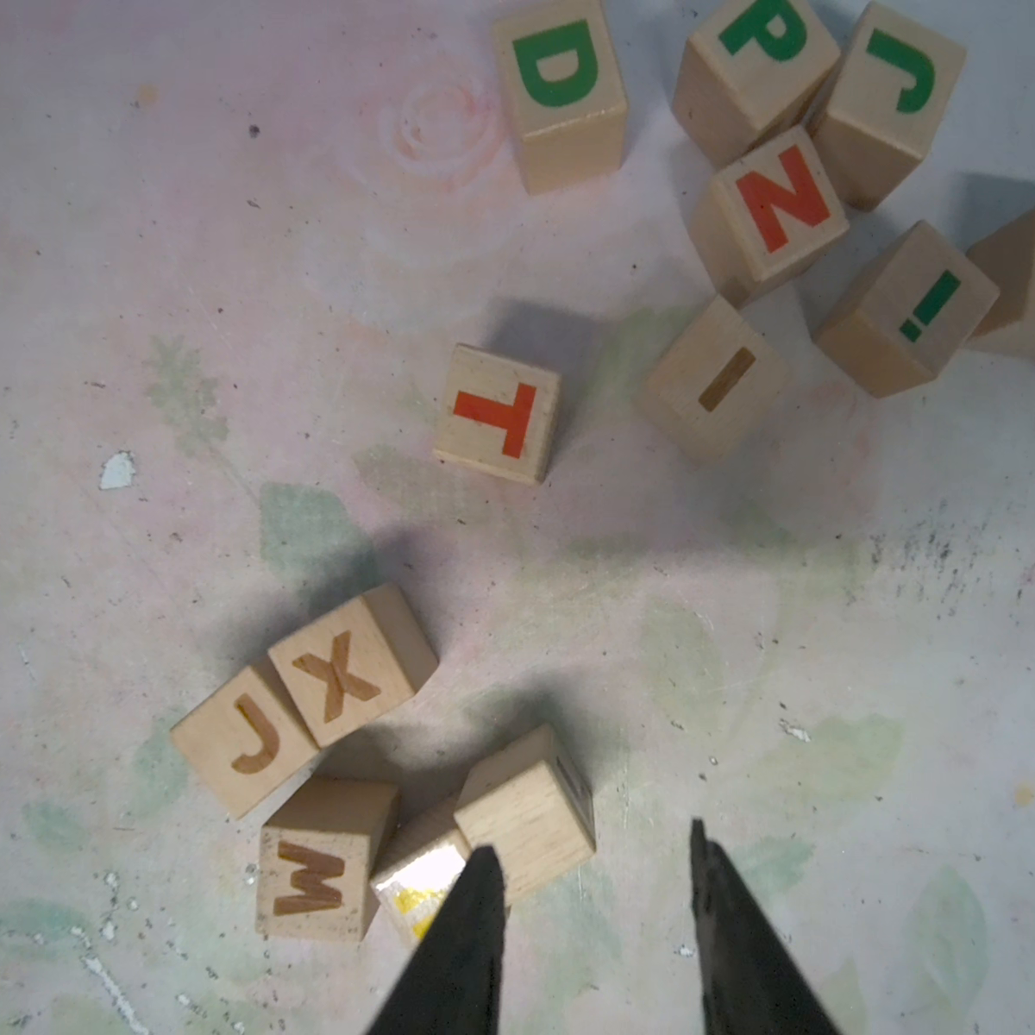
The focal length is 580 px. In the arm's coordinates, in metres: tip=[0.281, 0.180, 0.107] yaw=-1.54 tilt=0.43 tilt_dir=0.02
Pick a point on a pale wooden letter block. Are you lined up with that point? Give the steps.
Pale wooden letter block: pixel (325, 831)
Where the gripper would land: (592, 687)
Offset right in the image ≈ -0.074 m
Offset up in the image ≈ -0.030 m
Image right, in the arm's axes = (cos(yaw), sin(yaw)) = (cos(-1.54), sin(-1.54)) = (0.031, -1.000)
Image up, in the arm's axes = (-sin(yaw), cos(yaw)) = (1.000, 0.031)
Move = offset right × image right + offset up × image up = -0.074 × (0.031, -1.000) + (-0.030) × (1.000, 0.031) = (-0.032, 0.073) m
Target = tip + move = (0.281, 0.180) + (-0.032, 0.073) = (0.249, 0.253) m
Distance to move = √((-0.032)² + 0.073²) = 0.080 m
Lined up (within 0.02 m)? 0.080 ≥ 0.02, so no
